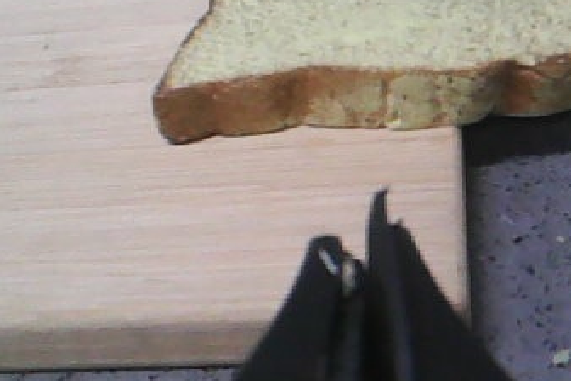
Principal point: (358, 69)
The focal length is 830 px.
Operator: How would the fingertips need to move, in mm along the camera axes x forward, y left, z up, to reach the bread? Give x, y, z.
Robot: (147, -21, 45)
